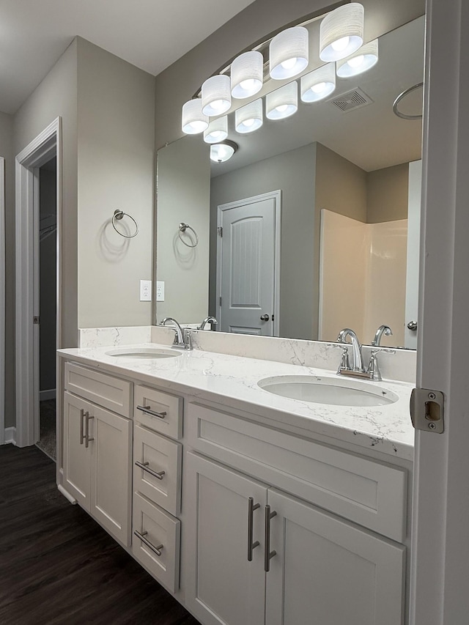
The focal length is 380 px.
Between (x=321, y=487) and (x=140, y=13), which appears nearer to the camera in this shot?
(x=321, y=487)

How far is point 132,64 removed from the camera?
227 cm

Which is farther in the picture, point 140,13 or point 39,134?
point 39,134

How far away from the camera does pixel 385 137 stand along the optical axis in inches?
53.6

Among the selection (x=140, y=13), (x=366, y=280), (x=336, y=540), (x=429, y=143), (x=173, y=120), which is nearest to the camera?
(x=429, y=143)

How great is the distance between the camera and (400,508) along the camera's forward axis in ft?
2.40

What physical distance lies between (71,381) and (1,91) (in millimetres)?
2087

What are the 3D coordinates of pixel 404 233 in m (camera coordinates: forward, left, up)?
(1.33, -0.60, 0.28)

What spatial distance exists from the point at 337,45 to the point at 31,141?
2.09m

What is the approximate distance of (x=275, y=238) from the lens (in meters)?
1.73

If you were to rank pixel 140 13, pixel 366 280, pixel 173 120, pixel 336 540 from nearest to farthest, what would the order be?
1. pixel 336 540
2. pixel 366 280
3. pixel 140 13
4. pixel 173 120

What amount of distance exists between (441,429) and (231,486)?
0.67 metres

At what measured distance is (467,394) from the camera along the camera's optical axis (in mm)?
540

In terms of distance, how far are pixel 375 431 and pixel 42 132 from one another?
2.60 m

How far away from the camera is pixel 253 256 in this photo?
1824mm

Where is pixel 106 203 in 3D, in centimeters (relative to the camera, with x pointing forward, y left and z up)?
(217, 74, 63)

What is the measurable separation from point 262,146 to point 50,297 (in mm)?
3491

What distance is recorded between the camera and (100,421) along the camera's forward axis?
168cm

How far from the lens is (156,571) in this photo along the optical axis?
134 centimetres

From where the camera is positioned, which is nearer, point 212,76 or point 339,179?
point 339,179

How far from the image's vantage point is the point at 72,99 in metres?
2.10

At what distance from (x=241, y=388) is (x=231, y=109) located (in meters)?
1.48

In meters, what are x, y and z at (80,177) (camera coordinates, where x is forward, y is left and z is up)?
(2.06, 0.84, 0.74)
